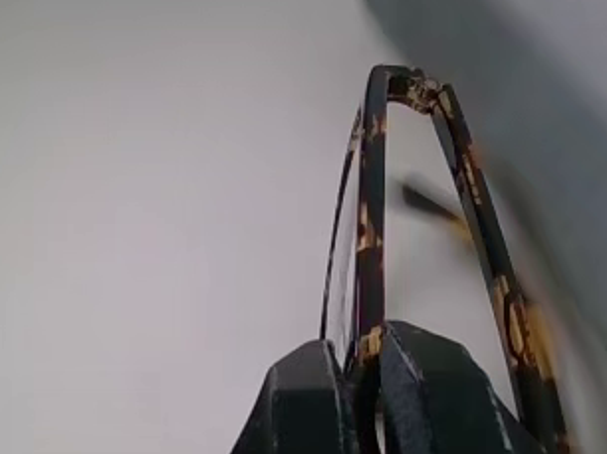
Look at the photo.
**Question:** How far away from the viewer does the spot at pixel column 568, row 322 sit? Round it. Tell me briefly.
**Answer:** 0.16m, roughly.

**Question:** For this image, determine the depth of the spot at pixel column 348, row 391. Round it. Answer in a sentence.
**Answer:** I'd say 0.08m.

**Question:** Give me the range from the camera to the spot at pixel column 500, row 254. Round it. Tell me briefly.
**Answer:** Approximately 0.14m.

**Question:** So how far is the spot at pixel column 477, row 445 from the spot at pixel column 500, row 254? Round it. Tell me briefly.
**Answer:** Estimated: 0.08m.

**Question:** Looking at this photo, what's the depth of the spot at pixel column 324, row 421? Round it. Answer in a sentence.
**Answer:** Its depth is about 0.07m.

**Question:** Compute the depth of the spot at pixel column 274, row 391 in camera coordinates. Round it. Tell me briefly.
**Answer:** Somewhere near 0.08m.

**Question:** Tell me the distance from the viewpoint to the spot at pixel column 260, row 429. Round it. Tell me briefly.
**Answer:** Around 0.07m.

